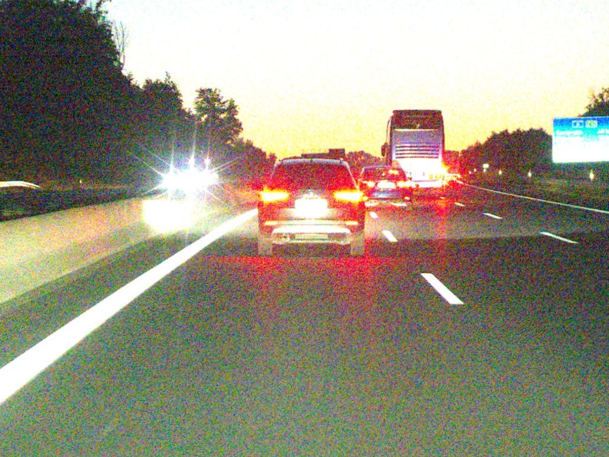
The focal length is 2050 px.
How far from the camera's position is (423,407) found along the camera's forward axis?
1310 cm

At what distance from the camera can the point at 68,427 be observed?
39.0 ft

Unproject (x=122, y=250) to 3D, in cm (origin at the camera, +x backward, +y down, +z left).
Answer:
(-3248, 35, 287)

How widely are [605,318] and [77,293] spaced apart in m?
6.63

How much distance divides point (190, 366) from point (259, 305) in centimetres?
666

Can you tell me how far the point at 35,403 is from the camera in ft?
42.9

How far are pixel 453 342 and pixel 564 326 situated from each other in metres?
2.02

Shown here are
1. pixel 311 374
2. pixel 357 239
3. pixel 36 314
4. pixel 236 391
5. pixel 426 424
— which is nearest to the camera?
pixel 426 424

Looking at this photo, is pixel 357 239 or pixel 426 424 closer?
pixel 426 424

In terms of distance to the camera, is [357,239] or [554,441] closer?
[554,441]

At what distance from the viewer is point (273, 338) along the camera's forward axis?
18.1m

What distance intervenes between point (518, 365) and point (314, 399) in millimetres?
2742

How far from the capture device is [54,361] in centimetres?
1579

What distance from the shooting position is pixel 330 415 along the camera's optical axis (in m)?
12.6

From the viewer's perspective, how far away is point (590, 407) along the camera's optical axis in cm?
1331

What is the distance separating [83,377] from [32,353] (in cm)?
206

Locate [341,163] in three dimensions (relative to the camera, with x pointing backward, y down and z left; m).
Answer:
(-31.77, -1.00, -0.57)

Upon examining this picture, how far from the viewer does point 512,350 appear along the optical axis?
1699cm

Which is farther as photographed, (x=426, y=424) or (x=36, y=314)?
(x=36, y=314)

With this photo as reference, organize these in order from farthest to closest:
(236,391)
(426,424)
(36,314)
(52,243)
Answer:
(52,243) > (36,314) > (236,391) > (426,424)

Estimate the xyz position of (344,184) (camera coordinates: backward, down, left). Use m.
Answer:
(-31.65, -0.67, -0.61)

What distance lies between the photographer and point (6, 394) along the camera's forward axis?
13.5 metres

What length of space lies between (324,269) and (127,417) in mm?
17032
